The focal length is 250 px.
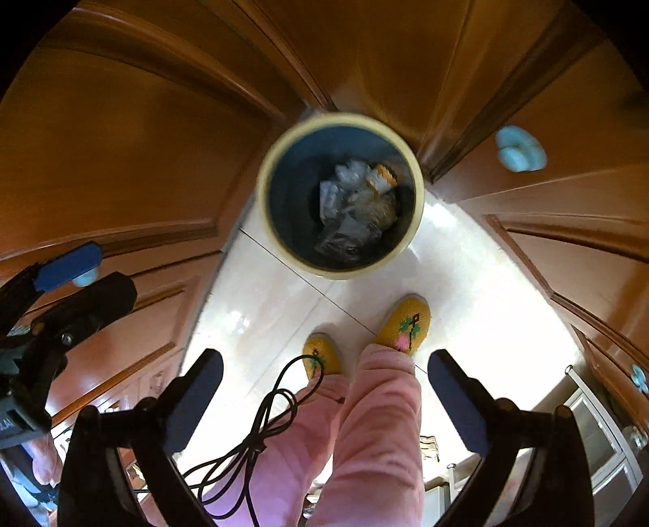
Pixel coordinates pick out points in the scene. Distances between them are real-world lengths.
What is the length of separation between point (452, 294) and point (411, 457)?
364mm

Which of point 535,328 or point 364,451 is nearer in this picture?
point 364,451

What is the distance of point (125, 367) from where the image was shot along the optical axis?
17.22 inches

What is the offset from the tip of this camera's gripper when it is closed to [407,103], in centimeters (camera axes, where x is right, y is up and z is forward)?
(7.2, 19.1, 4.2)

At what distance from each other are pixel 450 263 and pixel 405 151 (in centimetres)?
31.9

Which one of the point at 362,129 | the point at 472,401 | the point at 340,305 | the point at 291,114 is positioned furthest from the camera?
the point at 340,305

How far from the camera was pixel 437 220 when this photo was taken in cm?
48.0

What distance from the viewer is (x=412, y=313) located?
1.690 ft

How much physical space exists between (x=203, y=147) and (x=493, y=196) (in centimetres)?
39.8

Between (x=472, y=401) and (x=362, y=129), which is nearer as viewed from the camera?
(x=472, y=401)

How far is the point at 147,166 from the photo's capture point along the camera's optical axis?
0.239m

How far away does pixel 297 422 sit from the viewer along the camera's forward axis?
0.413m

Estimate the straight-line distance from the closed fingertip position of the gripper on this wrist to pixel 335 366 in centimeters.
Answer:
48.8

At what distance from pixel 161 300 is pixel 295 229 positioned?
1.096ft

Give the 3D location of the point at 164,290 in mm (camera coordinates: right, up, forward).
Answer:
(-343, -25, 454)

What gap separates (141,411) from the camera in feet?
0.195

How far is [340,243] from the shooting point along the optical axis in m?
0.396

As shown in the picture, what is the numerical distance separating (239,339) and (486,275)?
27.01 inches

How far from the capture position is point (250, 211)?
23.22 inches

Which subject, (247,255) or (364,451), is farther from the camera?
(247,255)

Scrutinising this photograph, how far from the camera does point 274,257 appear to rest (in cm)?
60.5

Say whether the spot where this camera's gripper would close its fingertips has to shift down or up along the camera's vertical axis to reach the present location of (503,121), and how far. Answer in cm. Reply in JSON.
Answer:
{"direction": "up", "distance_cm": 12.6}

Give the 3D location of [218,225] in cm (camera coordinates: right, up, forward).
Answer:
(-23.9, 12.0, 51.6)

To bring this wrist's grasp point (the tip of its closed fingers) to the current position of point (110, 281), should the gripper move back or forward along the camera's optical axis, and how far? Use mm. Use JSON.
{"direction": "back", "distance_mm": 60}

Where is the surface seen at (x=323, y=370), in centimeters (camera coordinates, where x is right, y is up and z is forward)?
(-0.4, -21.4, 55.7)

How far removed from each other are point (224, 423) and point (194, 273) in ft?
2.304

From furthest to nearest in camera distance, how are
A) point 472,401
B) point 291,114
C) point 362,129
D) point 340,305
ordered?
point 340,305
point 291,114
point 362,129
point 472,401
